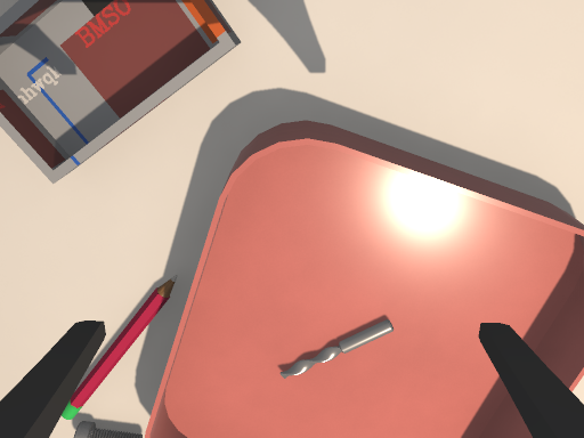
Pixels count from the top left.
### How far into the scene is the pencil at column 119, row 348, counting from the camera (centimeters)? Reply in plain English.
That's 27.1 cm.

### Range to the tray at column 355, row 272 (centimeters)? Reply in plain English.
Approximately 25.8 cm.

### How far into the scene is the bolt at column 95, row 432, counting from the camera (centimeters)? Reply in plain English.
About 29.3 cm.

### Camera-to-point column 491, row 224 range (centimeters)? Reply in plain English.
Looks like 24.8 cm.

### 60 cm — is point column 486, row 249 closer than that to the camera?
yes

### camera to point column 564, row 256 distance pls
(Unit: centimeters) Reply in plain English.
That's 25.4 cm.

### Estimate the camera's range to point column 157, row 358. (Unit: centimeters) Reply in plain English.
Looks like 28.3 cm.

### Is point column 211, row 310 further away from the camera than point column 342, row 70?
yes

